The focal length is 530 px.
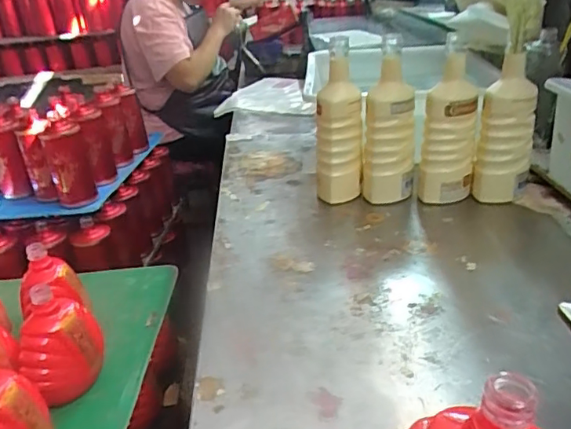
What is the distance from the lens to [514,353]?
1.767ft

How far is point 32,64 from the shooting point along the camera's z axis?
1.801 metres

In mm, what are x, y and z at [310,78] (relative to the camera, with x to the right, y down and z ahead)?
(67, -368, 1424)

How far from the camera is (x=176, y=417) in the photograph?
992 millimetres

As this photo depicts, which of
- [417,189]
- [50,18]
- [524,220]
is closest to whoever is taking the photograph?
[524,220]

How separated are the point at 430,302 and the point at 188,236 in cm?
124.6

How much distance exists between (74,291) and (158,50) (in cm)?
74.4

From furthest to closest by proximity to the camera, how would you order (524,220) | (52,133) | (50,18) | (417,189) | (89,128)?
(50,18)
(89,128)
(52,133)
(417,189)
(524,220)

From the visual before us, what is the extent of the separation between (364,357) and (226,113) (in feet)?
3.650

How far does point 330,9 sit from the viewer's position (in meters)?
1.374

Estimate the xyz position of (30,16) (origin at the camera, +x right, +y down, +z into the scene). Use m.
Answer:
(-0.758, -0.586, 1.565)

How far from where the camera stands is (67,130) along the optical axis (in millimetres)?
1073

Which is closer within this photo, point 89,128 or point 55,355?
point 55,355

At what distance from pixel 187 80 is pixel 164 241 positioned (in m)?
0.504

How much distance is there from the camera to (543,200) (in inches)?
33.08

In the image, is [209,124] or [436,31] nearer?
[436,31]

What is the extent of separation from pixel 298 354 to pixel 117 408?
13.60 inches

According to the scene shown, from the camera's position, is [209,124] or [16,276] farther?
[209,124]

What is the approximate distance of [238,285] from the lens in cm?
69.2

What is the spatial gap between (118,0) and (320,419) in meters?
1.153

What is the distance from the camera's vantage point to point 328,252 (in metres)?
0.749

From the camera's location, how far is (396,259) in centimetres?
72.9

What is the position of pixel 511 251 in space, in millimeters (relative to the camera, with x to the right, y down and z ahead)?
(314, 51, 731)
